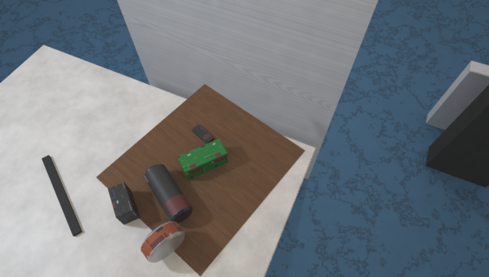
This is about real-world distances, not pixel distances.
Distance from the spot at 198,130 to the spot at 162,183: 0.18m
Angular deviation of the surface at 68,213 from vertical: 89 deg
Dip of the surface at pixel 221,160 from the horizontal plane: 90 deg
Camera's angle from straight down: 32 deg
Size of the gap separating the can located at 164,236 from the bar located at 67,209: 0.16m
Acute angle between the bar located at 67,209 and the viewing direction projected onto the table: 34 deg
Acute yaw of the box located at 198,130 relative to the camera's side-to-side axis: 44 deg
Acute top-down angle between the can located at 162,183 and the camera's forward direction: 35 deg
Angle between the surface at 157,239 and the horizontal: 8 deg
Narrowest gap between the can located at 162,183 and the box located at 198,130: 0.12m
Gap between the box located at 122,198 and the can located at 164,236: 0.07m
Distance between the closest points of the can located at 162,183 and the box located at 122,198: 0.04m
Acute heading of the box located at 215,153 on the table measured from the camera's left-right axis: 28 deg
